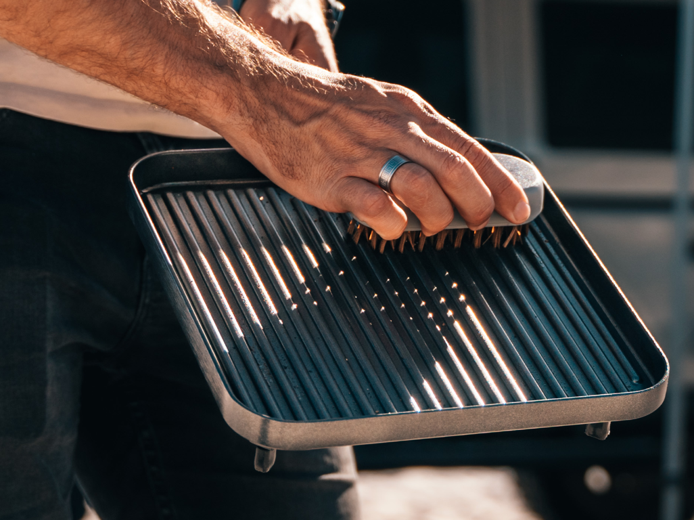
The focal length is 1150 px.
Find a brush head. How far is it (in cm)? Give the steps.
Location: (496, 220)
Edges: (361, 224), (541, 181)
Size in the image = sqrt((541 - 361)^2 + (224 - 181)^2) = 185 px
True size: about 10.4 cm
Depth = focal length * true size / size in the image = 1150 * 10.4 / 185 = 64.6 cm
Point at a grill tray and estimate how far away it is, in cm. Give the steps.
Location: (384, 318)
Edges: (147, 247), (663, 384)
Size in the image = sqrt((663 - 147)^2 + (384 - 247)^2) = 534 px
True size: about 28.2 cm
Depth = focal length * true size / size in the image = 1150 * 28.2 / 534 = 60.7 cm
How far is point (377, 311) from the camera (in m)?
0.612
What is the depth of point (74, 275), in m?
0.658
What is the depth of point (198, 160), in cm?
67.2
